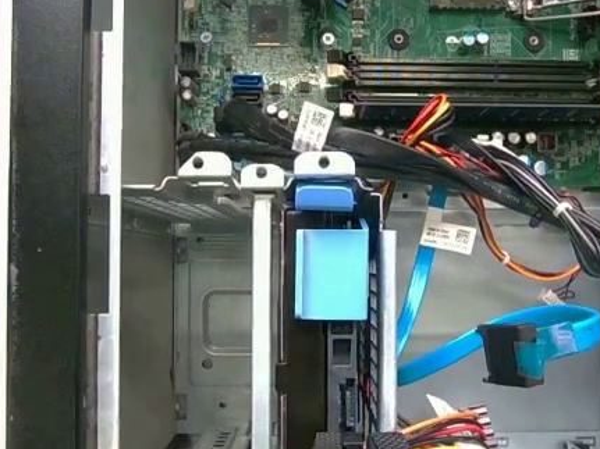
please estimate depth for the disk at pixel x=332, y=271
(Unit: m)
0.159
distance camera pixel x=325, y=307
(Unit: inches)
6.2
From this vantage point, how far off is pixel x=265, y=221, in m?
0.162
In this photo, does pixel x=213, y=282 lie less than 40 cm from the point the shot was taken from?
Yep.
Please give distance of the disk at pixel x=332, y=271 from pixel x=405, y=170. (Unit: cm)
9.0
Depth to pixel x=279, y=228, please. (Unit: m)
0.167
